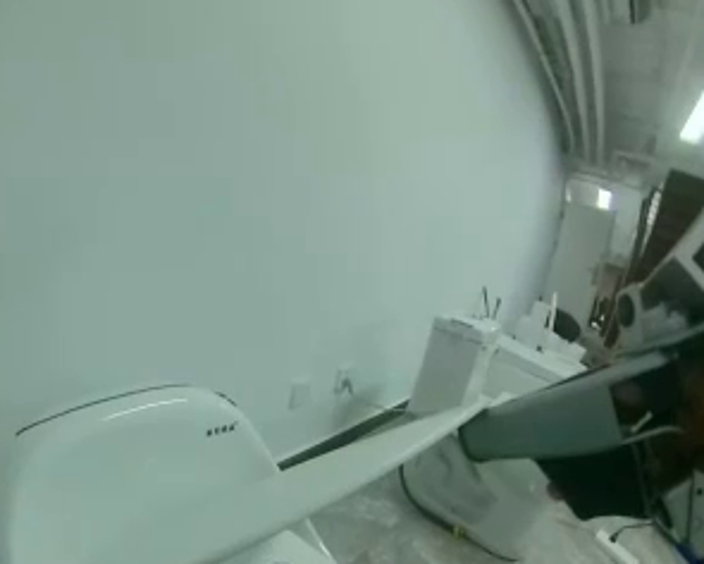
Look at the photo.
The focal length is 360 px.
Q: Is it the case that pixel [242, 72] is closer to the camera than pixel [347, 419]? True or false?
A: true
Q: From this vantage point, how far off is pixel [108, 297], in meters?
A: ~0.538 m
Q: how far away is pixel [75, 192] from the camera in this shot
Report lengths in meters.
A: ~0.476 m
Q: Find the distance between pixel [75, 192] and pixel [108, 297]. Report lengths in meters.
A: ~0.190 m
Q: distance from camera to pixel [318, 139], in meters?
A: ~0.938 m
